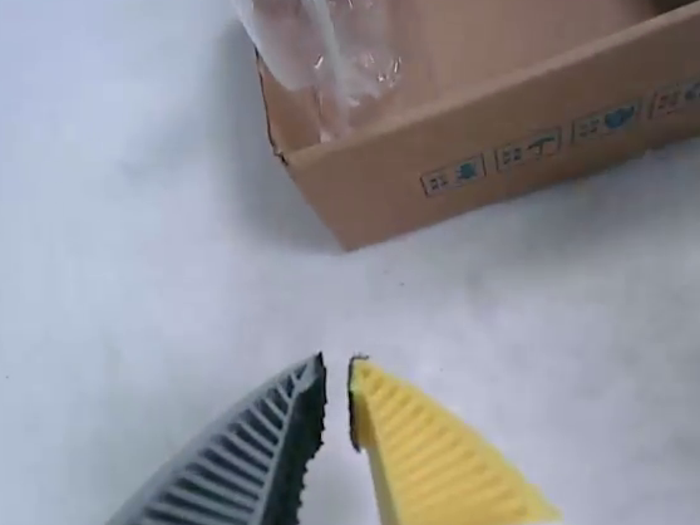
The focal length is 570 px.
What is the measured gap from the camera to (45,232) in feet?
0.74

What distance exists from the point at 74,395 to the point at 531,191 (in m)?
0.16

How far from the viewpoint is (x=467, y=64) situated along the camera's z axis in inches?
8.16

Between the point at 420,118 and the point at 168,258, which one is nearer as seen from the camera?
the point at 420,118

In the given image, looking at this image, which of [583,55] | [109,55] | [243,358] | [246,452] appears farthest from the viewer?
[109,55]

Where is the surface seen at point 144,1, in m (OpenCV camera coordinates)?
(-0.097, -0.123, 0.272)

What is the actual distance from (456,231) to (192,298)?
9.2cm

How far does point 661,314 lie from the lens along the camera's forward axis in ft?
0.51

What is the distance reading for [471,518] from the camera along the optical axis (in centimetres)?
8.4

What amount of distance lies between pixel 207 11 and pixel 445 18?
0.11 metres

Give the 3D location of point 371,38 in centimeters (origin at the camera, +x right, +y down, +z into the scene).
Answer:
(0.9, -8.8, 22.3)

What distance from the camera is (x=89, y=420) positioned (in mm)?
186

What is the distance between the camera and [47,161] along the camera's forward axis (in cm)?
24.3

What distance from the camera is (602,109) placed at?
0.15 metres

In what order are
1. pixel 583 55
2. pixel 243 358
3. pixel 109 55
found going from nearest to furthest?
1. pixel 583 55
2. pixel 243 358
3. pixel 109 55

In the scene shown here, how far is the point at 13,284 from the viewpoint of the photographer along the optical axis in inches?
8.63

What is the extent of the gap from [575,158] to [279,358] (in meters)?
0.11

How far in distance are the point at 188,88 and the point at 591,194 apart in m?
0.17

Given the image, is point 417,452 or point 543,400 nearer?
point 417,452

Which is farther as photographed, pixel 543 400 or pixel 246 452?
pixel 543 400

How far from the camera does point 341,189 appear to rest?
0.15 meters

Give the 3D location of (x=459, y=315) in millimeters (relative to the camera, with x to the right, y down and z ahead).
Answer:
(33, 16, 168)

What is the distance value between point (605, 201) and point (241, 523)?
0.462ft
